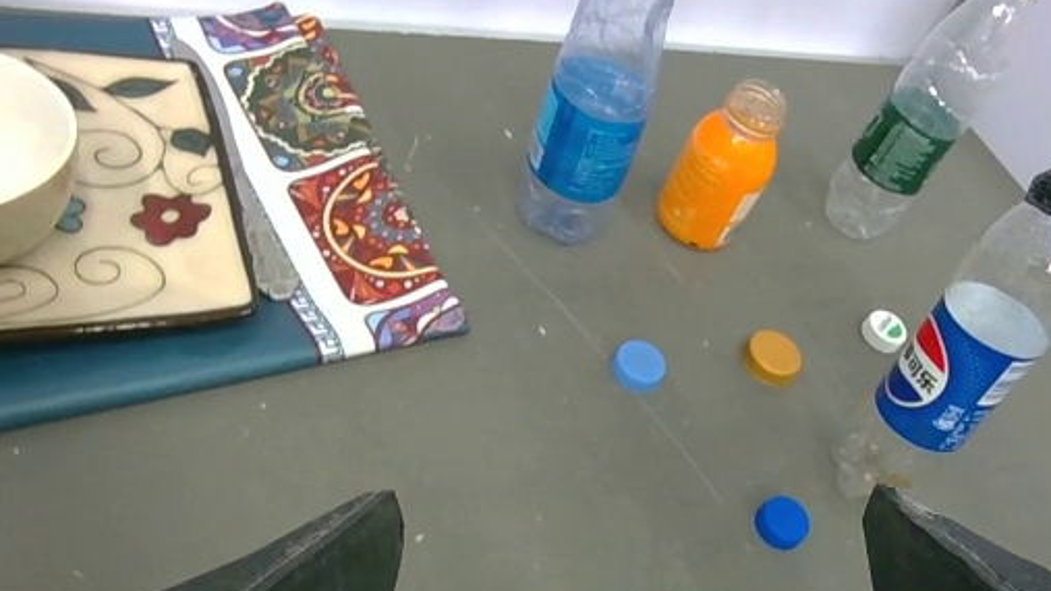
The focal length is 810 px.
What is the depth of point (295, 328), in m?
0.435
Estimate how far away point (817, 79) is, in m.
0.815
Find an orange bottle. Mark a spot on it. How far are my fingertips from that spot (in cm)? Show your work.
Where the fingertips would meet: at (629, 510), depth ≈ 14.9 cm
Orange bottle: at (722, 175), depth ≈ 54.2 cm
Forward = object depth - fingertip depth = 54.2 - 14.9 = 39.3 cm
Right of the fingertips ≈ 6.5 cm
Down from the fingertips ≈ -17.4 cm
Straight-line distance = √(forward² + right² + down²) = √(39.3² + 6.5² + (-17.4)²) = 43.5 cm
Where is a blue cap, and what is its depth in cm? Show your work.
Position in the image: (782, 519)
Edge pixels: (764, 504), (801, 541)
Size in pixels = √((801 - 764)² + (541 - 504)²) = 52 px
Actual size ≈ 3.0 cm
Distance = focal length × actual size / size in pixels = 810 × 3.0 / 52 = 46.7 cm
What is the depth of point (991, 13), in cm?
53.3
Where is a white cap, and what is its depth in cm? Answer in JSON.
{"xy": [884, 330], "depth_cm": 60.1}
